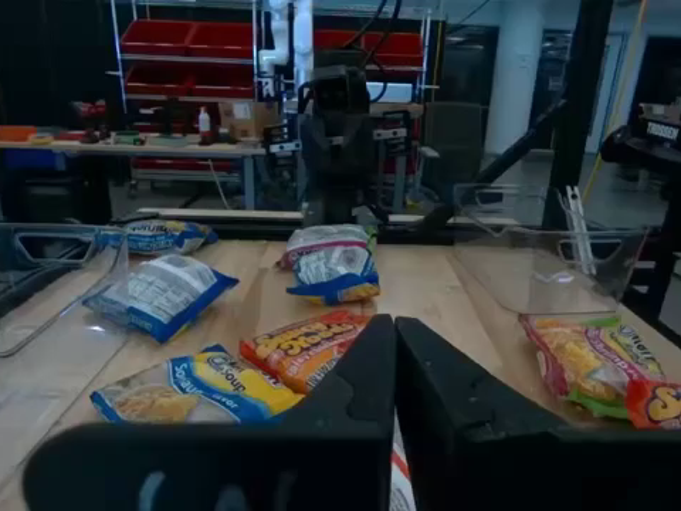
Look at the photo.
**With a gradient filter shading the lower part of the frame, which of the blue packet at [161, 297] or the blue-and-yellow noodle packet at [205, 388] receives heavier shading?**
the blue-and-yellow noodle packet

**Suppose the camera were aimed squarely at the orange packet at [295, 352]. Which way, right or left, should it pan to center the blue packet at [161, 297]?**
left

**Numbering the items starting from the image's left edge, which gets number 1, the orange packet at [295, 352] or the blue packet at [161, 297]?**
the blue packet

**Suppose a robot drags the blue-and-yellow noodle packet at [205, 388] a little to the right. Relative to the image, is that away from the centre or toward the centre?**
toward the centre

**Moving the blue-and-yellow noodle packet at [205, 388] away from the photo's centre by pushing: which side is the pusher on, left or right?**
right

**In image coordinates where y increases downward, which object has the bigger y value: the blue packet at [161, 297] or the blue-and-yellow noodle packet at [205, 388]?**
the blue-and-yellow noodle packet

